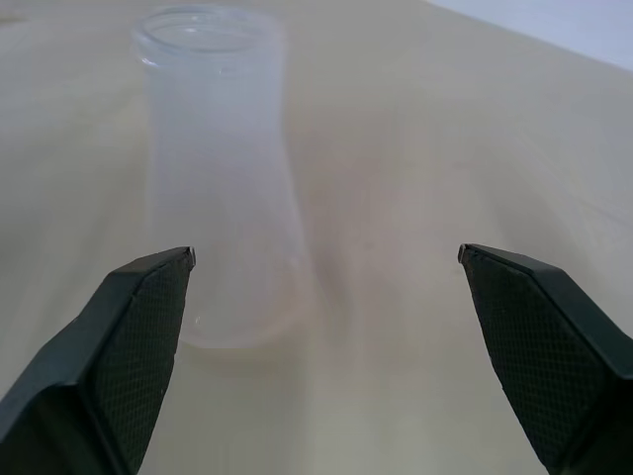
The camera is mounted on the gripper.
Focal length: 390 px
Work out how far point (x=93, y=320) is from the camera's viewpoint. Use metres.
Roughly 0.062 m.
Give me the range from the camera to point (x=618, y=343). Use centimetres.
Roughly 5.9 cm.
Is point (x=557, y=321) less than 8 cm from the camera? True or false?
True.
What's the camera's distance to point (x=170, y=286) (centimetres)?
Roughly 8.5 cm.
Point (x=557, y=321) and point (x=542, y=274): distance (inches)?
Roughly 0.4 in.
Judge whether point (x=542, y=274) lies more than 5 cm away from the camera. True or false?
True.
